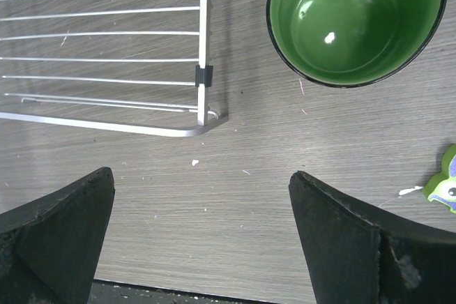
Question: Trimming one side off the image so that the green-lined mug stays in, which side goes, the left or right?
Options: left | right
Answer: left

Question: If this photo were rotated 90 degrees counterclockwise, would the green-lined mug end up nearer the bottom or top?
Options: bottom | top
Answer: top

